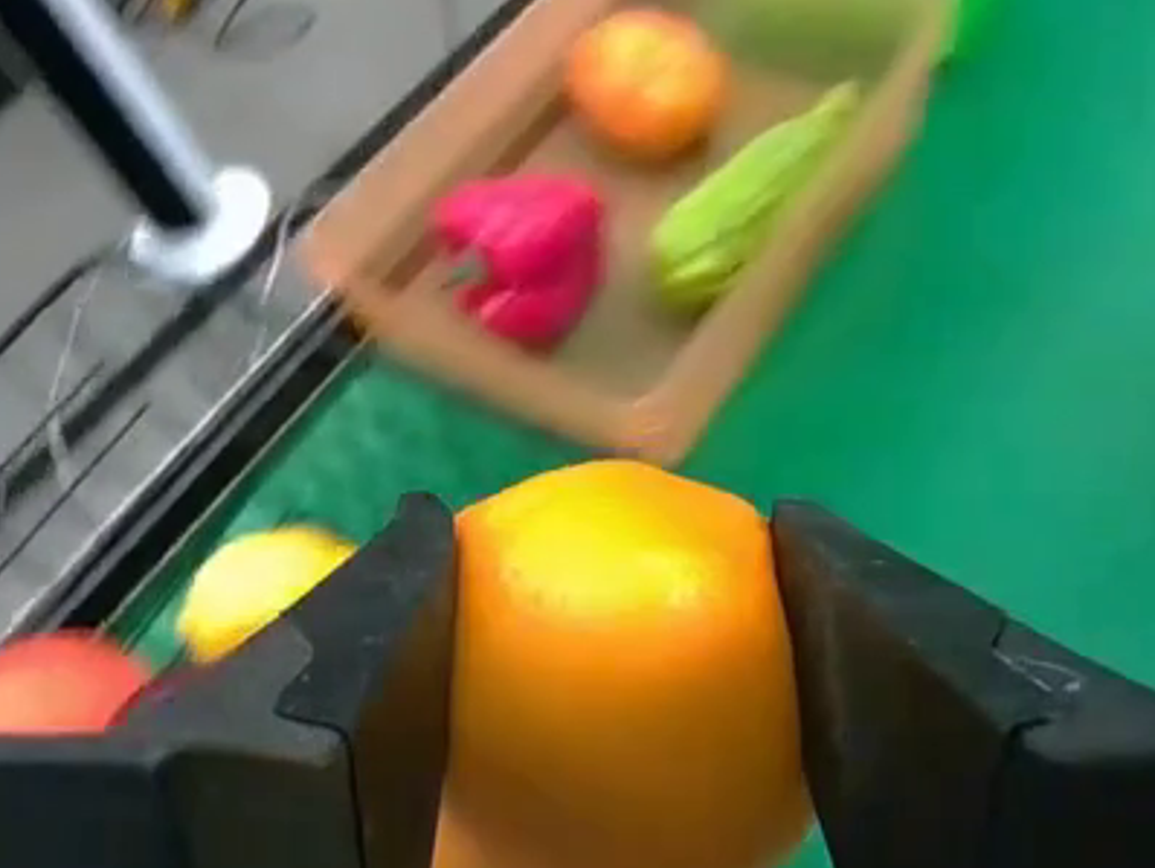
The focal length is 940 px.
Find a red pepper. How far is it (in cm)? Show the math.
Pixel: (518, 224)
Endpoints: (457, 262), (602, 262)
Span in the image = 602 - 457 = 145 px
True span ≈ 6.4 cm
Distance from the camera = focal length · true span / span in the image = 940 · 6.4 / 145 = 41.5 cm
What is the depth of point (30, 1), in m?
1.43
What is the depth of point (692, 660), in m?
0.09
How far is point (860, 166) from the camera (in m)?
0.39
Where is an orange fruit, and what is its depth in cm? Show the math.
Pixel: (622, 782)
Endpoints: (457, 674), (790, 674)
Span in the image = 790 - 457 = 333 px
True span ≈ 3.3 cm
Distance from the camera = focal length · true span / span in the image = 940 · 3.3 / 333 = 9.3 cm
